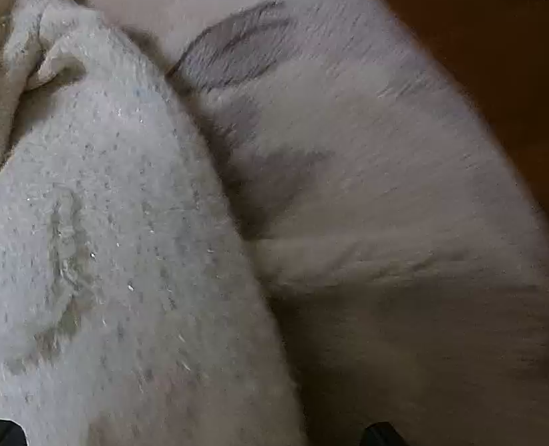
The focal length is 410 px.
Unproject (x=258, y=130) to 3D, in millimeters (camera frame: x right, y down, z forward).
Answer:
(-5, -35, 154)

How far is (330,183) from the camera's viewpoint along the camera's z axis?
140 mm

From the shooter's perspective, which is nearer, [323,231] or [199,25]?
[323,231]

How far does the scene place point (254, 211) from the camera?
14.6 centimetres

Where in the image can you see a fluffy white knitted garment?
(66, 278)

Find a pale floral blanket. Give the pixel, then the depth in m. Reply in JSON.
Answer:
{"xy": [386, 199], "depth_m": 0.133}

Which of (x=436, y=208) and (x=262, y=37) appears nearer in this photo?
(x=436, y=208)

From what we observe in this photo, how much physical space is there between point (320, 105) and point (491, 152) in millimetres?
63

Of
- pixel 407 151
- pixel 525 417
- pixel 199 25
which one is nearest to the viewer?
pixel 525 417

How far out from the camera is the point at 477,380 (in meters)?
0.11

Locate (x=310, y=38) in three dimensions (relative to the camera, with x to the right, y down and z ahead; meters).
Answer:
(0.018, -0.077, 0.159)

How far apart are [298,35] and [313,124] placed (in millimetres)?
45

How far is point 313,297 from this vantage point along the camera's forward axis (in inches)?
5.17

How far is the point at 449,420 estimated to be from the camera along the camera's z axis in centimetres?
10.9

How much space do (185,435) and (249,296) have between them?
1.81 inches

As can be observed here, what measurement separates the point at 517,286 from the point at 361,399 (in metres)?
0.06

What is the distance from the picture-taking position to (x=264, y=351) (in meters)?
0.12

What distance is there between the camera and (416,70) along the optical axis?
0.14m

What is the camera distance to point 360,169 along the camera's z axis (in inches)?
5.44
